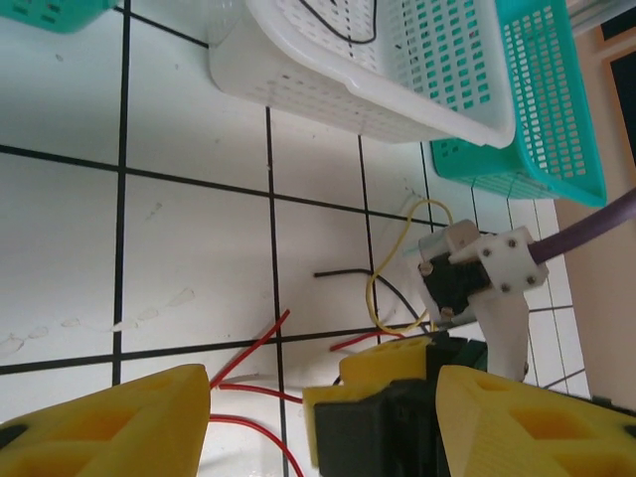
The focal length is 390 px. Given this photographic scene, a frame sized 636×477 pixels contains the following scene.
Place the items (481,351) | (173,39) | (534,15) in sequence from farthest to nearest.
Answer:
(534,15)
(173,39)
(481,351)

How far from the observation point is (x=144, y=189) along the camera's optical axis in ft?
0.726

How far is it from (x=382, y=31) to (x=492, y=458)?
1.369ft

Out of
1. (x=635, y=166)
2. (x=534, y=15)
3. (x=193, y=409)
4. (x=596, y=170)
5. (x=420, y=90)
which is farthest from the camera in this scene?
(x=635, y=166)

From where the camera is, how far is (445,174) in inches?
16.75

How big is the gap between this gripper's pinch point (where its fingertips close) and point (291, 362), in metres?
0.177

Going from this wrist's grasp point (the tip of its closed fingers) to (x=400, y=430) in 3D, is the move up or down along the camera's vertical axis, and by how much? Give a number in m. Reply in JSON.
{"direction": "down", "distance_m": 0.042}

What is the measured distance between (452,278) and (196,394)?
11.3 cm

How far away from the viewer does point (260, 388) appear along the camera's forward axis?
0.241 m

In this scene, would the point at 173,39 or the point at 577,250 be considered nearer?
the point at 173,39

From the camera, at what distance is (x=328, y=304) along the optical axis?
295 millimetres

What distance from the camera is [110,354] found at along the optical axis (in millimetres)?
195

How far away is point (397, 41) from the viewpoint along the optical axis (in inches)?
15.42

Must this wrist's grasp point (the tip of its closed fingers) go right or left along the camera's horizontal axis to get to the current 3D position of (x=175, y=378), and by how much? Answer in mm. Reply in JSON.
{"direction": "left", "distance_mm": 31}

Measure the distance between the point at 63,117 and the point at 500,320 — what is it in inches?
9.22

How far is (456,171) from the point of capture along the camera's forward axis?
16.18 inches

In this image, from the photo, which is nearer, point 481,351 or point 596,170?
point 481,351

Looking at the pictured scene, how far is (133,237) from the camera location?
21.3 cm

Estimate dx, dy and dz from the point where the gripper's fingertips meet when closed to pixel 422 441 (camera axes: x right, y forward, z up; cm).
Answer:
(4.0, 5.6, -4.3)

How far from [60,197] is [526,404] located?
0.695 ft

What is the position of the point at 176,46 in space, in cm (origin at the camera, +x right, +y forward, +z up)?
(-9.0, 25.1, 12.5)

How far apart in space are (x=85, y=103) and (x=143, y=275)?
0.097 metres

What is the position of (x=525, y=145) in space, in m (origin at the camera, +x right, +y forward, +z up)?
(0.178, 0.332, 0.081)

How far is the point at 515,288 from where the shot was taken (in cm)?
16.2

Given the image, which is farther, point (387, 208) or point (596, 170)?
point (596, 170)

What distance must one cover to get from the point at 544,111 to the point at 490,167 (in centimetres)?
24.9

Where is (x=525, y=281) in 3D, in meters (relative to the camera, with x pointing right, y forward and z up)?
(0.086, 0.160, -0.017)
